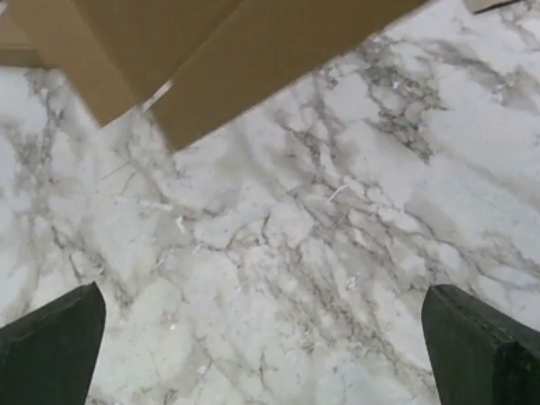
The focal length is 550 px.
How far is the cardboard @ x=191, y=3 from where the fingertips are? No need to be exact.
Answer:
13 cm.
